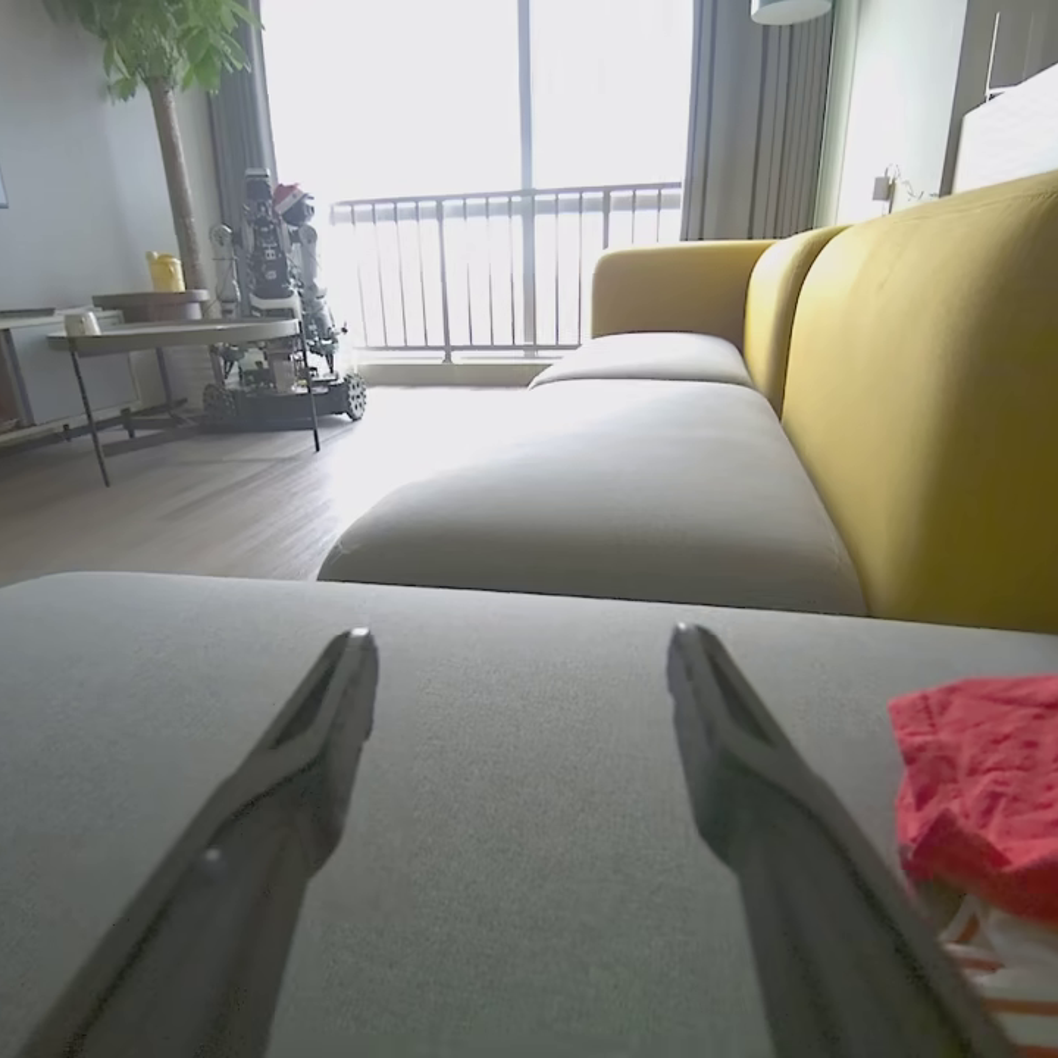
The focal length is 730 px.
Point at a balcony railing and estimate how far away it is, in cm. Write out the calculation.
Pixel: (460, 269)
Opposite edges: (500, 193), (508, 353)
Span in the image = sqrt((508 - 500)^2 + (353 - 193)^2) = 160 px
Physical span: about 77.0 cm
Depth = focal length * physical span / span in the image = 730 * 77.0 / 160 = 351.3 cm
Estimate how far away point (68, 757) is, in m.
0.373
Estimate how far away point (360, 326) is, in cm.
392.5
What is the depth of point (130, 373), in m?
2.829
